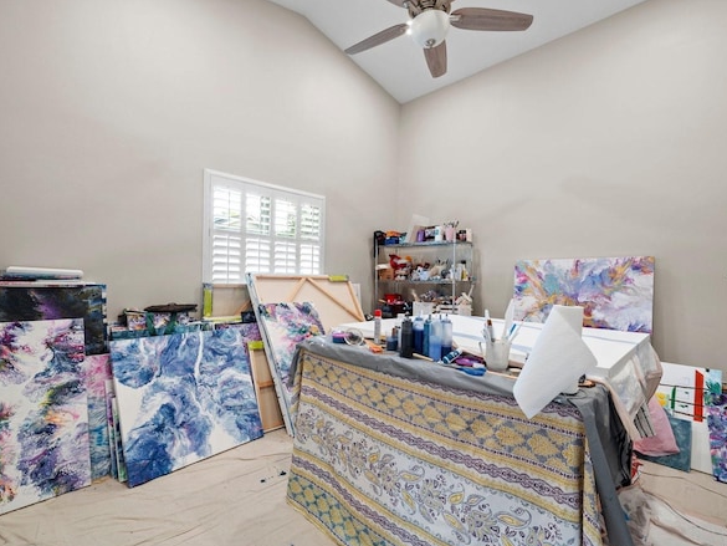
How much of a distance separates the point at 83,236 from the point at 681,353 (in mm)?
5022

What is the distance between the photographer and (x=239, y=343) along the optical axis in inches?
123

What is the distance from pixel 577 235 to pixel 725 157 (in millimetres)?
1203

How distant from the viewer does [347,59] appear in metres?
4.44

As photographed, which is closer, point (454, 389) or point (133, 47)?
point (454, 389)

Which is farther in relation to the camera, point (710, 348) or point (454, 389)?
point (710, 348)

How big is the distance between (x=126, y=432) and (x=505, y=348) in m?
2.48

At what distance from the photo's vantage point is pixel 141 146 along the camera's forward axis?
291 centimetres

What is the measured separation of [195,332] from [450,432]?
2.39 m

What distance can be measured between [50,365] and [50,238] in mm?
945

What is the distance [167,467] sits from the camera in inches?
91.7

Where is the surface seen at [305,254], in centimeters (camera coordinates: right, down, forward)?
(-68, -22, 404)

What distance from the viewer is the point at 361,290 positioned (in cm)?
468

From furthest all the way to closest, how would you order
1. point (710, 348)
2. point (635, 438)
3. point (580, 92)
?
point (580, 92) → point (710, 348) → point (635, 438)

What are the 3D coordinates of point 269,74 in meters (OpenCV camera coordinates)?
(-1.01, -2.16, 3.73)

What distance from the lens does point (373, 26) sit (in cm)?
386

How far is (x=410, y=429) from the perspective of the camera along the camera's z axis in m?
1.46

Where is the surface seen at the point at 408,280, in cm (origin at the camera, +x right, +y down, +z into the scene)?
(60, 10, 446)

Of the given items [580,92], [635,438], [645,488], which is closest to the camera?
[635,438]

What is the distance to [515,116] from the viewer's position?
3952mm

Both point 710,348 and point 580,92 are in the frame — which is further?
point 580,92

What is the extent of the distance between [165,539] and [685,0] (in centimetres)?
550

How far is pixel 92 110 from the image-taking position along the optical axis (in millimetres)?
2692
